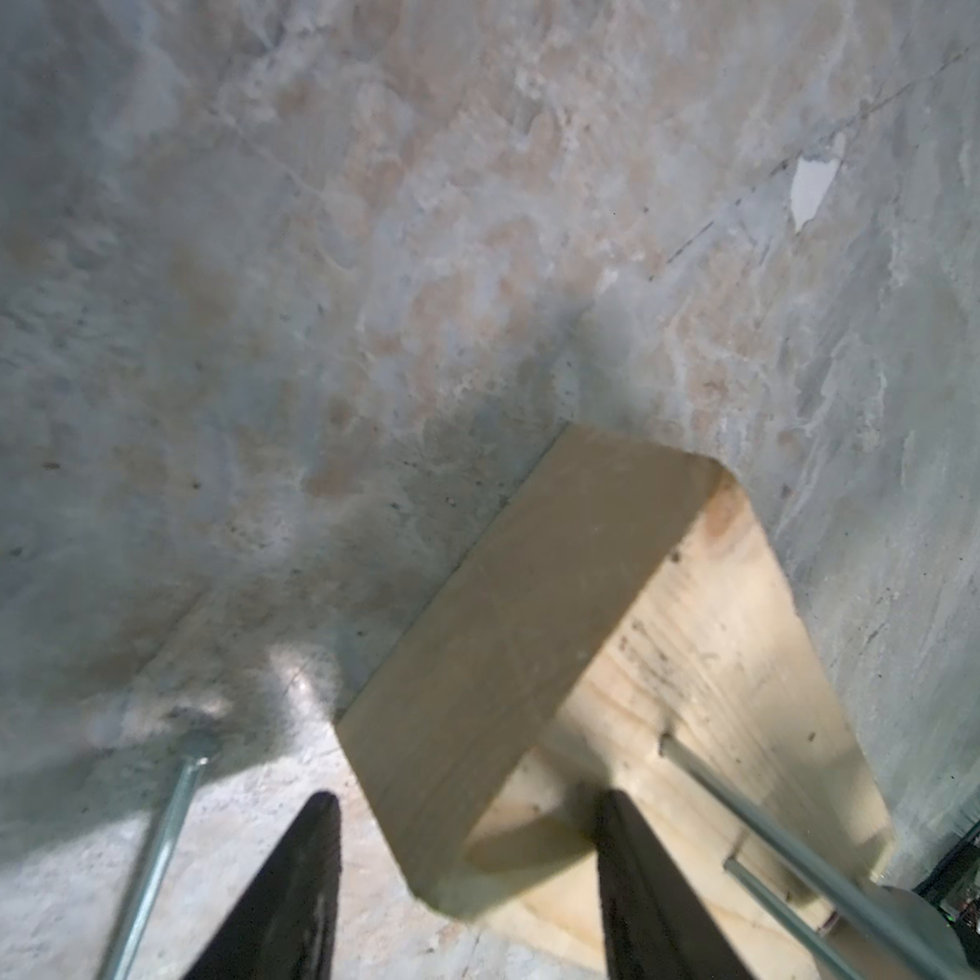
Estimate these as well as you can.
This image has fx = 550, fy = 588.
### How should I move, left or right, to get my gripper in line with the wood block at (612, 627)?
right

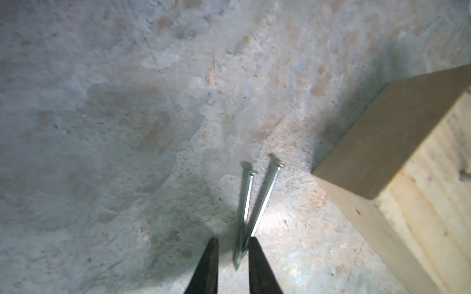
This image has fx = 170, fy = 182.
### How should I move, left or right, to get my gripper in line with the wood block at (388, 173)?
right

